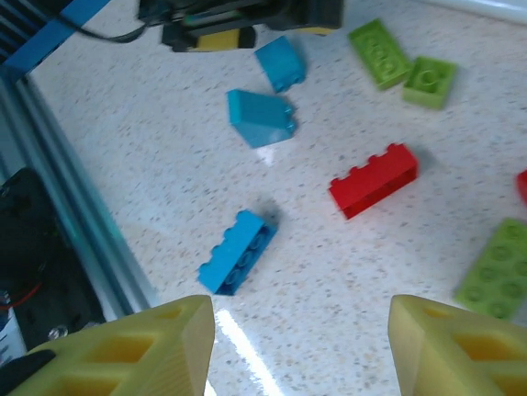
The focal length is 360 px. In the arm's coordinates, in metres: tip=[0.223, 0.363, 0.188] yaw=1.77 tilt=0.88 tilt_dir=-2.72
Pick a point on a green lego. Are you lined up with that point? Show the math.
Green lego: pixel (512, 260)
Spot straight below the gripper: (365, 321)
Error right in the picture ≈ 0.096 m
Error up in the picture ≈ 0.034 m
Picture right, in the arm's axes = (cos(yaw), sin(yaw)) = (cos(1.77), sin(1.77)) = (-0.198, 0.980)
Picture up, in the arm's axes = (-sin(yaw), cos(yaw)) = (-0.980, -0.198)
Move = error right · picture right + error up · picture up = 0.096 · (-0.198, 0.980) + 0.034 · (-0.980, -0.198) = (-0.052, 0.087) m
Target = tip + move = (0.223, 0.363) + (-0.052, 0.087) = (0.171, 0.450) m
Length of the move = √((-0.052)² + 0.087²) = 0.101 m
Lined up (within 0.02 m)? 0.101 ≥ 0.02, so no
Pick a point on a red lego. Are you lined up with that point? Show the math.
Red lego: pixel (390, 171)
Spot straight below the gripper: (365, 321)
Error right in the picture ≈ 0.028 m
Error up in the picture ≈ 0.096 m
Picture right, in the arm's axes = (cos(yaw), sin(yaw)) = (cos(1.77), sin(1.77)) = (-0.198, 0.980)
Picture up, in the arm's axes = (-sin(yaw), cos(yaw)) = (-0.980, -0.198)
Move = error right · picture right + error up · picture up = 0.028 · (-0.198, 0.980) + 0.096 · (-0.980, -0.198) = (-0.100, 0.008) m
Target = tip + move = (0.223, 0.363) + (-0.100, 0.008) = (0.123, 0.371) m
Length of the move = √((-0.100)² + 0.008²) = 0.100 m
Lined up (within 0.02 m)? 0.100 ≥ 0.02, so no
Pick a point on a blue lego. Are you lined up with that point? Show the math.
Blue lego: pixel (248, 239)
Spot straight below the gripper: (365, 321)
Error right in the picture ≈ -0.078 m
Error up in the picture ≈ 0.055 m
Picture right, in the arm's axes = (cos(yaw), sin(yaw)) = (cos(1.77), sin(1.77)) = (-0.198, 0.980)
Picture up, in the arm's axes = (-sin(yaw), cos(yaw)) = (-0.980, -0.198)
Move = error right · picture right + error up · picture up = -0.078 · (-0.198, 0.980) + 0.055 · (-0.980, -0.198) = (-0.038, -0.087) m
Target = tip + move = (0.223, 0.363) + (-0.038, -0.087) = (0.185, 0.276) m
Length of the move = √((-0.038)² + (-0.087)²) = 0.095 m
Lined up (within 0.02 m)? 0.095 ≥ 0.02, so no
